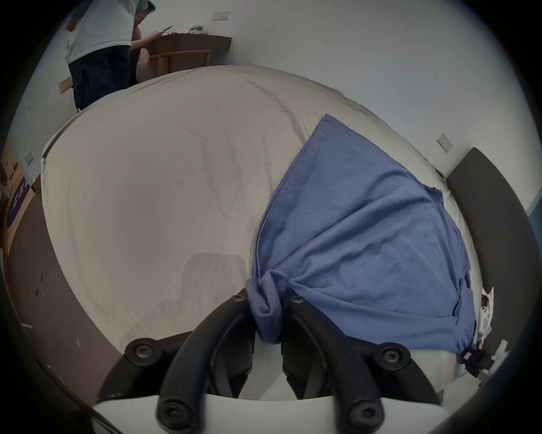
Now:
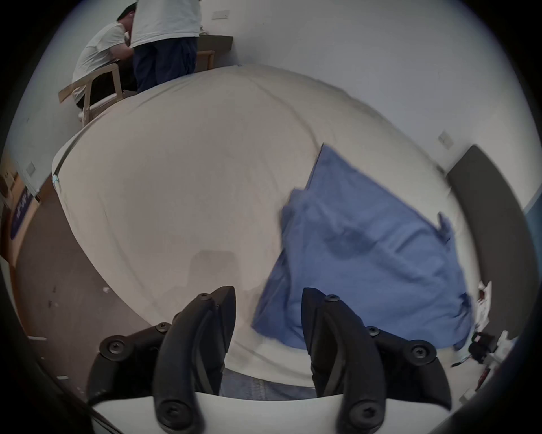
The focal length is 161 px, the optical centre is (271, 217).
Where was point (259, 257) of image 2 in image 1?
[197, 237]
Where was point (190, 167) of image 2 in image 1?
[151, 143]
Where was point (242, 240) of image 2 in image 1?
[181, 215]
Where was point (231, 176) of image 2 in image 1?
[188, 149]
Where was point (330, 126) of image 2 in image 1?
[318, 114]
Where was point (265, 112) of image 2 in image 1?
[246, 99]
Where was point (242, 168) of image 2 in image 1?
[203, 142]
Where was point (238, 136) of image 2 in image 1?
[209, 116]
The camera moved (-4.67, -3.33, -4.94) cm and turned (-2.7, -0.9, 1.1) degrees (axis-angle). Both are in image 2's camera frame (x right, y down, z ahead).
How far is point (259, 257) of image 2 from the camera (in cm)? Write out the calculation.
In image 1: (197, 237)
Lens distortion: too large to triangulate
Estimated depth ≈ 17.8 cm
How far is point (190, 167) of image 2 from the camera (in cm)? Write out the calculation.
In image 1: (151, 143)
Lens distortion: too large to triangulate
Estimated depth ≈ 21.7 cm
